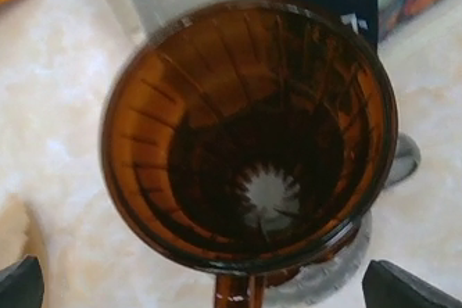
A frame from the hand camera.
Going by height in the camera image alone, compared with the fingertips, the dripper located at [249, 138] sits higher.
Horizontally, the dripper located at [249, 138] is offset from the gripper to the right.
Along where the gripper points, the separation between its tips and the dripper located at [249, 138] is 0.098 m.
